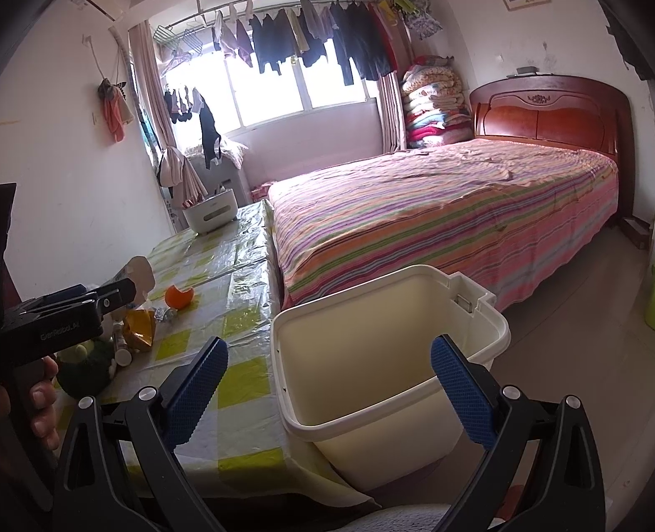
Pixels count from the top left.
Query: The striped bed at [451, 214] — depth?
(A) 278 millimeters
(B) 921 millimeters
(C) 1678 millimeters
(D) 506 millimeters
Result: (D)
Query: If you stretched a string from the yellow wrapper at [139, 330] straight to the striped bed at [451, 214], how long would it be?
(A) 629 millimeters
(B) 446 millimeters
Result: (A)
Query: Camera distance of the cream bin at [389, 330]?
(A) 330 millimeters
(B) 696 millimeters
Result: (A)
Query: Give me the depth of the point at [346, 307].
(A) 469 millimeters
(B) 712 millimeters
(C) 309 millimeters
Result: (C)
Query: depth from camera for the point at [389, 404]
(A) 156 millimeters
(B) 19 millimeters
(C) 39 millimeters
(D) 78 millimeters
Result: (A)
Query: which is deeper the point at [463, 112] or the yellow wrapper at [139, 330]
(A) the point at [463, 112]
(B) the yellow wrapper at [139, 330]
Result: (A)
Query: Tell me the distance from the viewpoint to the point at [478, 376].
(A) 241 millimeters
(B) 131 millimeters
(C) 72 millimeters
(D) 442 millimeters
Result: (C)
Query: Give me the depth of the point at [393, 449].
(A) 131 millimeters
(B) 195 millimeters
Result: (B)
